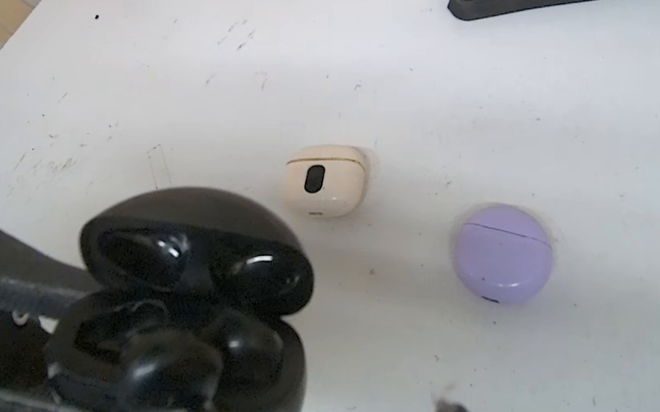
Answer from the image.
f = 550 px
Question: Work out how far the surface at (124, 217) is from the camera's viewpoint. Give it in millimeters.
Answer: Roughly 111 mm from the viewpoint.

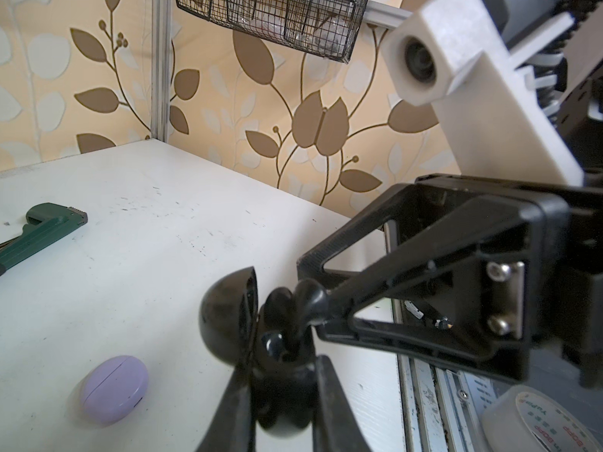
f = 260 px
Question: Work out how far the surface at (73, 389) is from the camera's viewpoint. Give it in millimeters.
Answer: Roughly 215 mm from the viewpoint.

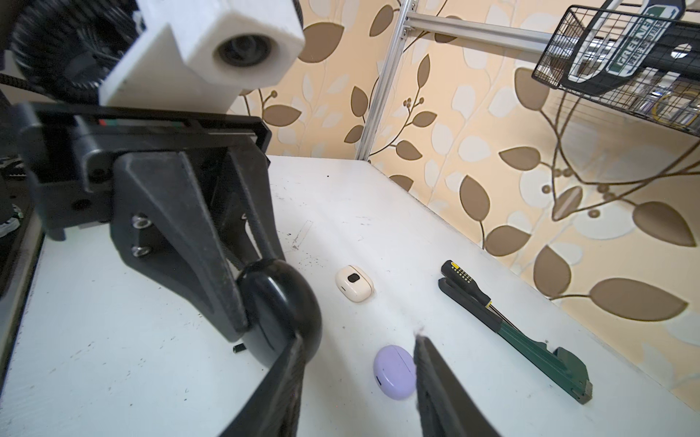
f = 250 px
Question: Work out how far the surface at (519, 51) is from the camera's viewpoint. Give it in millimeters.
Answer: Roughly 545 mm from the viewpoint.

